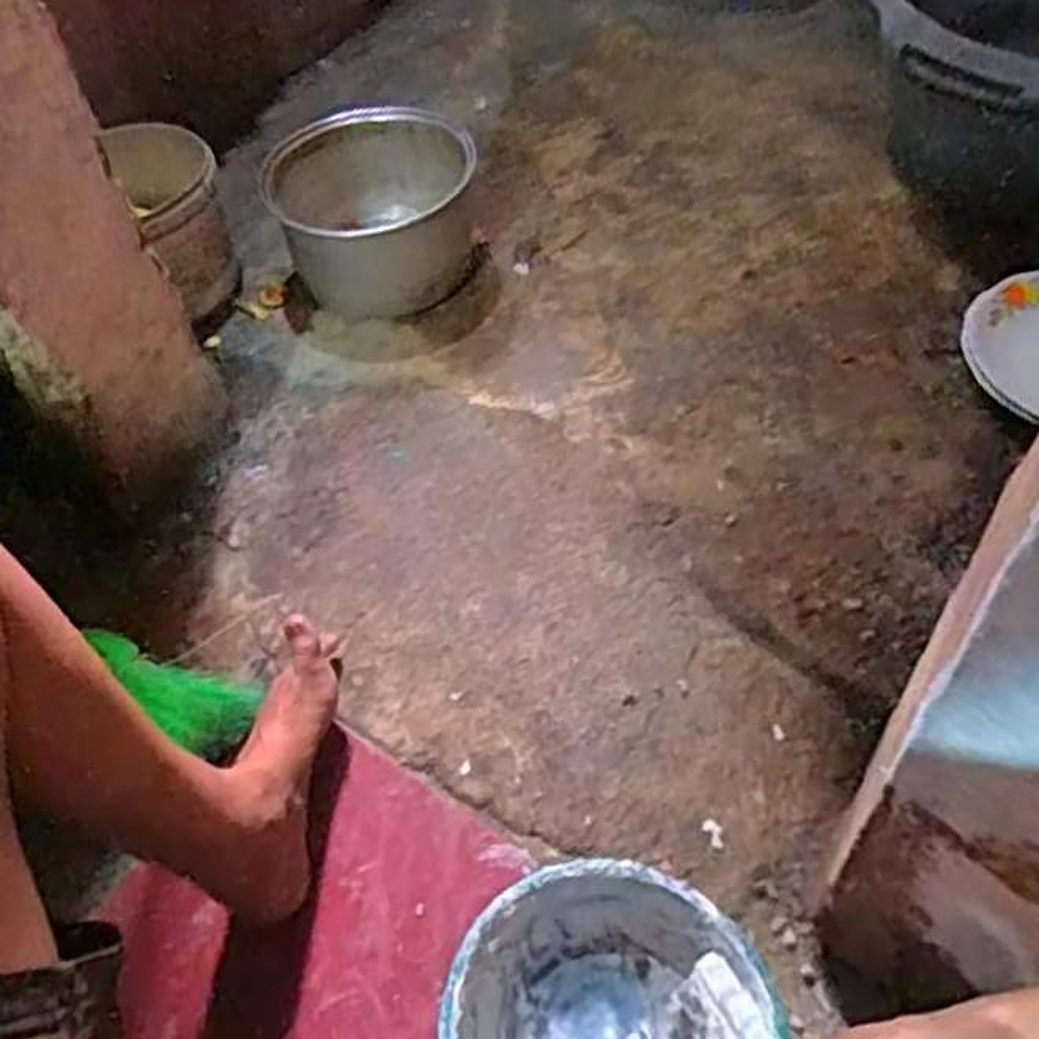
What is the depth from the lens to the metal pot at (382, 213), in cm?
113.3
